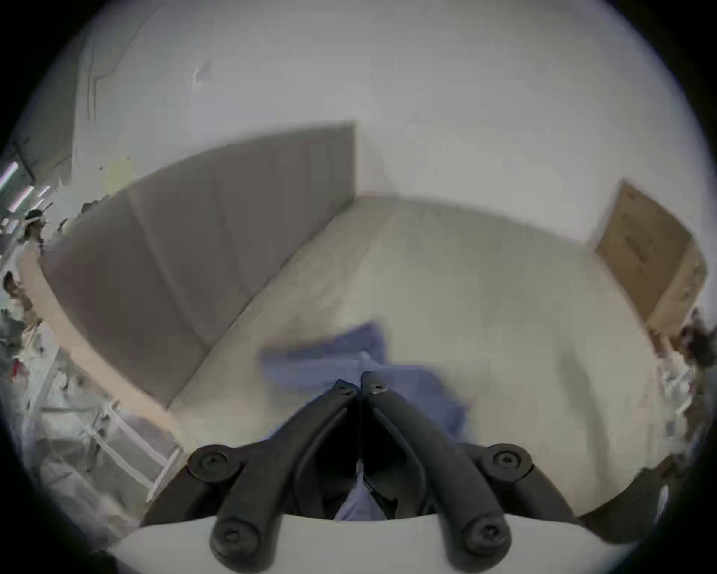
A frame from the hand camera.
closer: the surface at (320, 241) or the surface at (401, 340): The surface at (401, 340).
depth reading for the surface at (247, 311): 17.3 inches.
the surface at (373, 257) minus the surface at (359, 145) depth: -12.5 inches.
